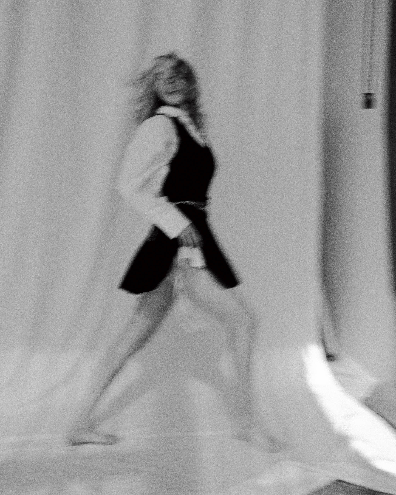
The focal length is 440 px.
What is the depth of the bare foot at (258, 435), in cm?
187.0
